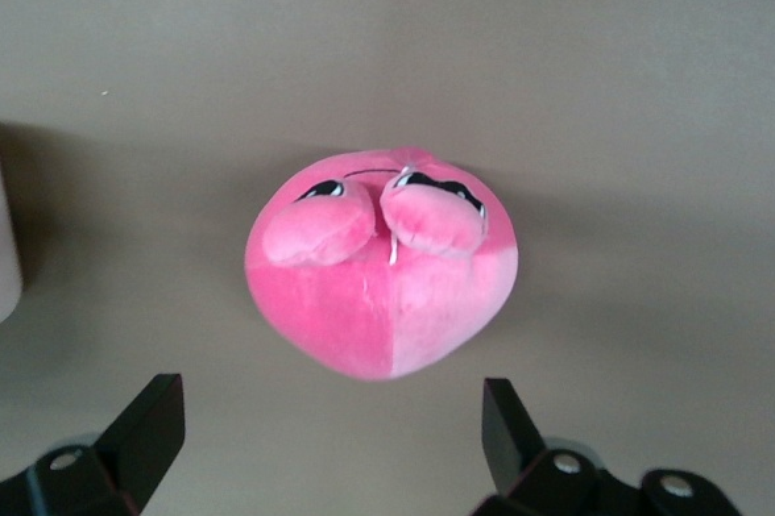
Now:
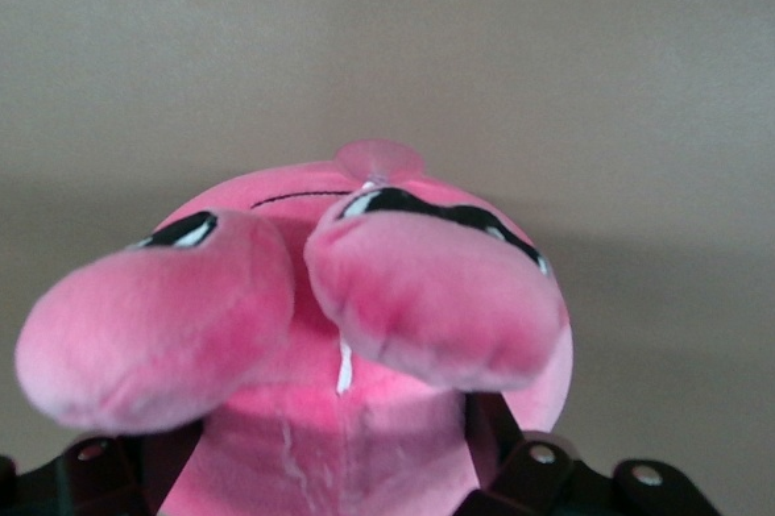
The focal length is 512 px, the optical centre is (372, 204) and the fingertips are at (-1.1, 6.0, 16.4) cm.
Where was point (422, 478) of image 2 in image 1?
[427, 310]
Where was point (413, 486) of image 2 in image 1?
[422, 314]
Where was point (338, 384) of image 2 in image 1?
[390, 261]
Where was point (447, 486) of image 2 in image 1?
[439, 317]
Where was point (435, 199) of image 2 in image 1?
[438, 177]
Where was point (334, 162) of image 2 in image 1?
[386, 152]
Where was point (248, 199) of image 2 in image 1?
[341, 172]
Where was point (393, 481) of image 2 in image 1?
[413, 309]
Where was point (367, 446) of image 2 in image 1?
[401, 291]
